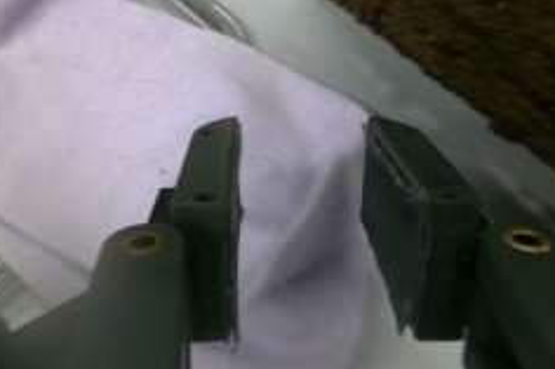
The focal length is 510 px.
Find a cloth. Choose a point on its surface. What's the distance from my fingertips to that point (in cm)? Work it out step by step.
Where the fingertips would meet: pixel (298, 158), depth ~ 11.2 cm
Cloth: pixel (38, 102), depth ~ 14.3 cm
Ahead = object depth - fingertip depth = 14.3 - 11.2 = 3.1 cm
Right of the fingertips ~ -7.0 cm
Down from the fingertips ~ -1.4 cm
Total distance = sqrt(ahead**2 + right**2 + down**2) = sqrt(3.1**2 + (-7.0)**2 + (-1.4)**2) = 7.8 cm
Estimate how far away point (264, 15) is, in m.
0.18
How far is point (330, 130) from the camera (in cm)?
12.5
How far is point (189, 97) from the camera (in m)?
0.14
